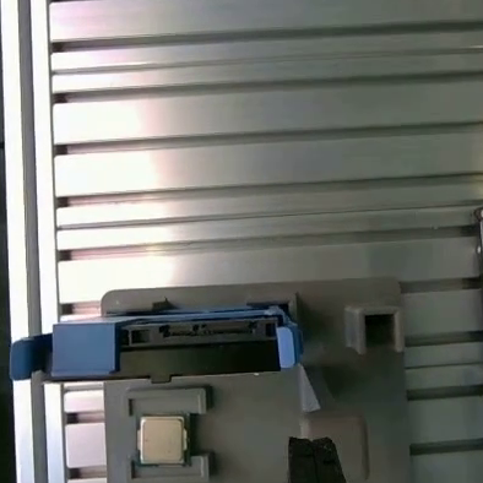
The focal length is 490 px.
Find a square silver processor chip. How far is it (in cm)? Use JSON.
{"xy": [162, 433], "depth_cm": 33.0}
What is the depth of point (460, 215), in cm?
36.3
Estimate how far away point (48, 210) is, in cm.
35.7
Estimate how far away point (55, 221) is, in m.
0.359
